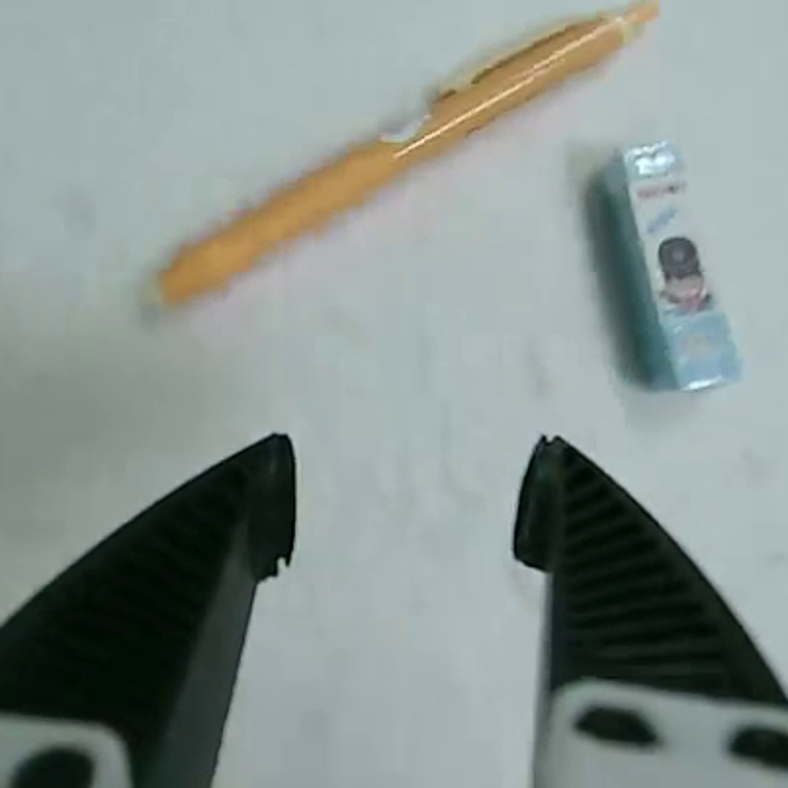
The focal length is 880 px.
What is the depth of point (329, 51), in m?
0.23
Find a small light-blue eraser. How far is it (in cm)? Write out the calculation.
Position in the image: (687, 345)
Edges: (630, 149), (699, 388)
Apparent size = √((699 - 630)² + (388 - 149)²) = 249 px
Real size ≈ 6.1 cm
Distance = focal length × real size / apparent size = 880 × 6.1 / 249 = 21.6 cm
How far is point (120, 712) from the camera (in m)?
0.08
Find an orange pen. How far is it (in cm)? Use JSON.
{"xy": [339, 186], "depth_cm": 22.4}
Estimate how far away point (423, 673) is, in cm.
22.2
